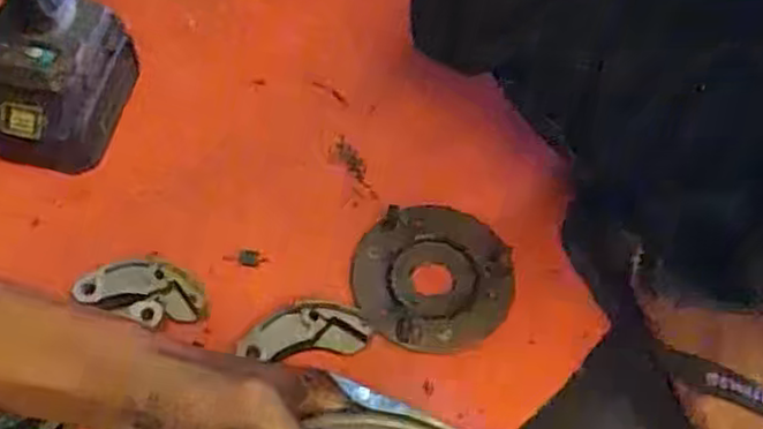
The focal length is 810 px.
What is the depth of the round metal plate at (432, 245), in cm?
54.8
